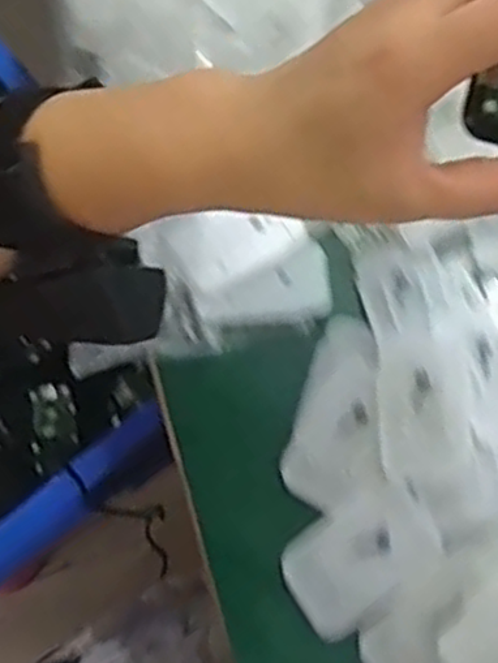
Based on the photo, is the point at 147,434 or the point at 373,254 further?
the point at 147,434

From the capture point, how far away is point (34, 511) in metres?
0.560

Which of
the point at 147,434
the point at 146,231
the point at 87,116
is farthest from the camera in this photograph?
the point at 147,434

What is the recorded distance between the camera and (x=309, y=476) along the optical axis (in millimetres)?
435

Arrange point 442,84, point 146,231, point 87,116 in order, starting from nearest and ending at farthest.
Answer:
1. point 442,84
2. point 87,116
3. point 146,231

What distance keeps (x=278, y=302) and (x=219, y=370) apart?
0.046 metres

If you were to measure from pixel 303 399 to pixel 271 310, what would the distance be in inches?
1.90

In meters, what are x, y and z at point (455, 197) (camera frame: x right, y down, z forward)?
(0.065, -0.042, 0.272)

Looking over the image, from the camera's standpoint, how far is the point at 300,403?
44.9 centimetres

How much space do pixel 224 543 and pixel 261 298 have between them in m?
0.122

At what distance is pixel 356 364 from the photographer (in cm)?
44.3

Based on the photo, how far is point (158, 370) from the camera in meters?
0.461

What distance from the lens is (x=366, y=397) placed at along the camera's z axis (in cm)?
43.7

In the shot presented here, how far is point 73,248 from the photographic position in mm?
339

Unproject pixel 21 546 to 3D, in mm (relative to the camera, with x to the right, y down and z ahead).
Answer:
(-135, 127, 565)

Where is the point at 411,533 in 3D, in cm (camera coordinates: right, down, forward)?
(7.6, 9.3, 42.0)

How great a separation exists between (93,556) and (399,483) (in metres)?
0.747

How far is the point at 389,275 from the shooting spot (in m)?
0.465

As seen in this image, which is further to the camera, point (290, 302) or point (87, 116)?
point (290, 302)

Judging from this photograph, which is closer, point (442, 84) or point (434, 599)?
point (442, 84)

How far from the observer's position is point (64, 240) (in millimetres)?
335

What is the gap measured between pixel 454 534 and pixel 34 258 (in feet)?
0.743

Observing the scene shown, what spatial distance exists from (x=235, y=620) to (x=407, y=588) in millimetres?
86
